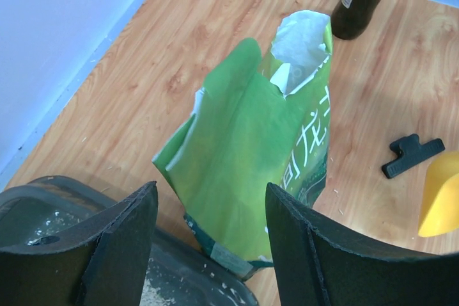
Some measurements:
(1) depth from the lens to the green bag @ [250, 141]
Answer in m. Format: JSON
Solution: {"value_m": 0.19}
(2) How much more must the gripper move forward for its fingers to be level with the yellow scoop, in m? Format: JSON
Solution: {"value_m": 0.07}
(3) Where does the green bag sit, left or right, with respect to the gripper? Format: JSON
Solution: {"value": "right"}
